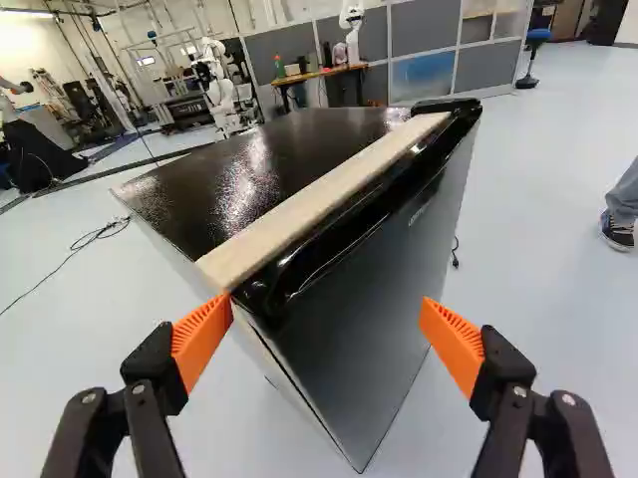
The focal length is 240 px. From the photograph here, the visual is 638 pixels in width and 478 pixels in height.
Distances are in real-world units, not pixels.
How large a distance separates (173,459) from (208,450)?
875mm

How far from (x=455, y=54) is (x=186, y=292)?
3.927 m

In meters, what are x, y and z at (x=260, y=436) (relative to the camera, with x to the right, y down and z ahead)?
(-0.203, 0.563, 0.704)

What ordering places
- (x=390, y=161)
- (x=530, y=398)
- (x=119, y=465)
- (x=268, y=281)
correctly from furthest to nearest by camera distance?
(x=119, y=465), (x=390, y=161), (x=268, y=281), (x=530, y=398)

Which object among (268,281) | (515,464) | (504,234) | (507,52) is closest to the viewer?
(515,464)

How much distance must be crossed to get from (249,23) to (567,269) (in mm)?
7291

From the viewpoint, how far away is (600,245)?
111.0 cm

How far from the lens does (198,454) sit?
2.276 ft

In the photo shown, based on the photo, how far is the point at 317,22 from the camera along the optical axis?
249.4 cm

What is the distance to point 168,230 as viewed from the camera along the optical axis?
0.809ft

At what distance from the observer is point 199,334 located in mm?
134

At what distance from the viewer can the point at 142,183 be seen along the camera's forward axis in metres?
0.365

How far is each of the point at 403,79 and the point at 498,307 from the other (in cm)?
323.9

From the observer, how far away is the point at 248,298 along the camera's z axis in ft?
0.553

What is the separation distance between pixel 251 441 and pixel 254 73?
11.130ft

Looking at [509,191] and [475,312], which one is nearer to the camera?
[475,312]

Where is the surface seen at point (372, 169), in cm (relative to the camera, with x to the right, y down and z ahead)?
(5.0, -9.0, 27.1)

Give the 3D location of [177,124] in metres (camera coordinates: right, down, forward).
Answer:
(-3.102, -2.552, 4.846)

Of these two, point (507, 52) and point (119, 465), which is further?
point (507, 52)

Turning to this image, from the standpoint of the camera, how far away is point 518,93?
125.44 inches

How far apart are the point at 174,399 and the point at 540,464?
2.962 feet

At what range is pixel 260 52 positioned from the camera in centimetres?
262.0

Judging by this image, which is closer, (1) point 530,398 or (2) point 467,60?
(1) point 530,398
